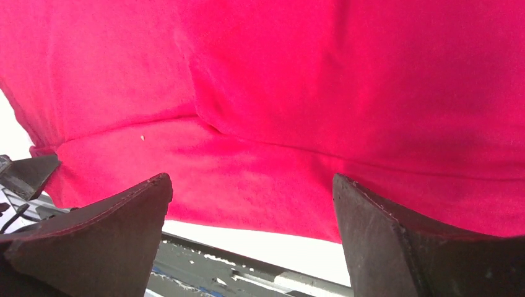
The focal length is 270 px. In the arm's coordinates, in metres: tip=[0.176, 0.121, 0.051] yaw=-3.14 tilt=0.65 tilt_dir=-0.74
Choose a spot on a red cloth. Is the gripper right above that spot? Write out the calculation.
Red cloth: pixel (276, 94)
Spot straight below the gripper: (277, 153)
Error right in the image ≈ -0.003 m
Error up in the image ≈ 0.038 m
Image right, in the arm's axes = (cos(yaw), sin(yaw)) = (cos(-3.14), sin(-3.14)) = (-1.000, -0.002)
Image up, in the arm's axes = (-sin(yaw), cos(yaw)) = (0.002, -1.000)
Move = error right × image right + error up × image up = -0.003 × (-1.000, -0.002) + 0.038 × (0.002, -1.000) = (0.003, -0.038) m
Target = tip + move = (0.176, 0.121) + (0.003, -0.038) = (0.179, 0.083) m
Distance to move = √(0.003² + (-0.038)²) = 0.038 m
Lined up (within 0.02 m)? 0.038 ≥ 0.02, so no
